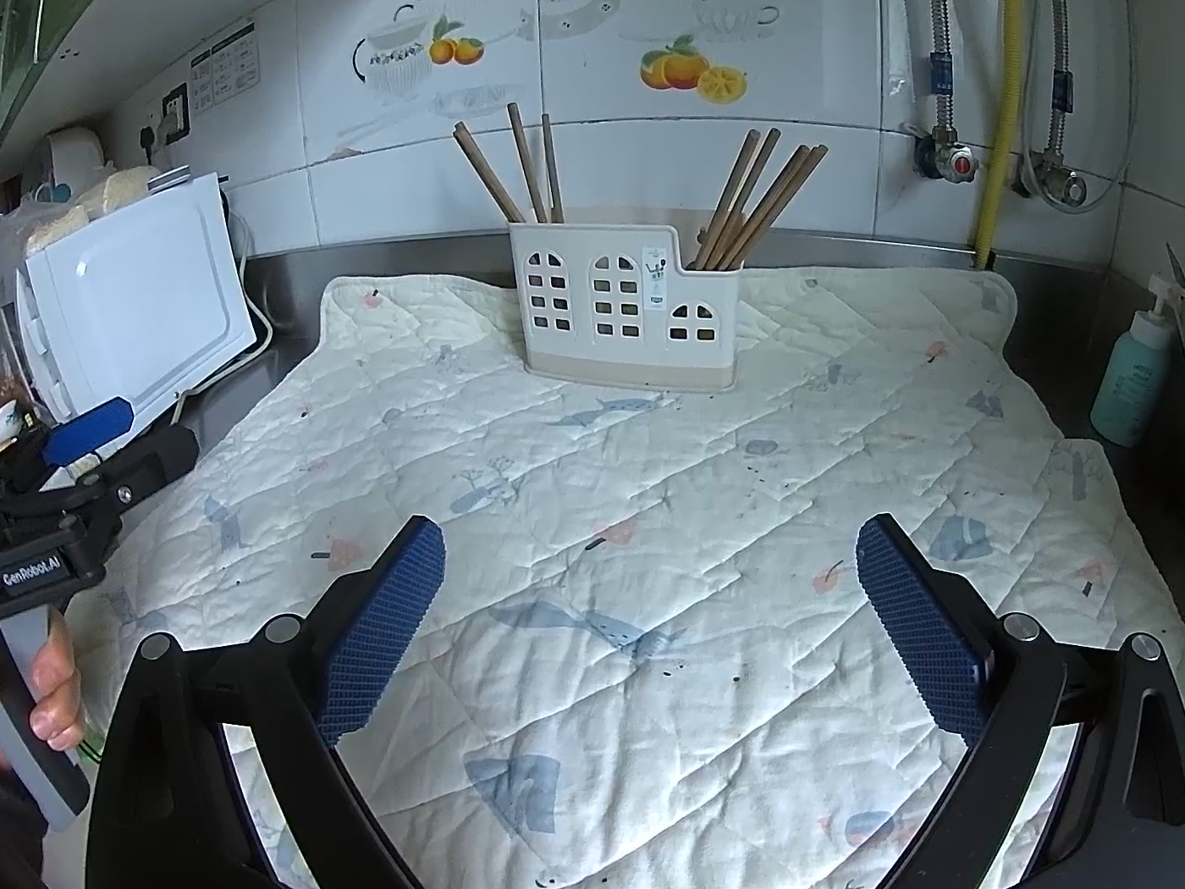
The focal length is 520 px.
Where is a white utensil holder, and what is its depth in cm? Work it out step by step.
Location: (613, 309)
Opposite edges: (520, 305), (736, 309)
Span in pixels = √((736 − 520)² + (309 − 305)²) = 216 px
Physical span ≈ 18.7 cm
Depth = focal length × physical span / span in pixels = 520 × 18.7 / 216 = 45.0 cm
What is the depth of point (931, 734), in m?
0.168
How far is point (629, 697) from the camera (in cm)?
20.6
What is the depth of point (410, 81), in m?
0.460
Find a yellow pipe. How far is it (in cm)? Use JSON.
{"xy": [1008, 84], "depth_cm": 34.7}
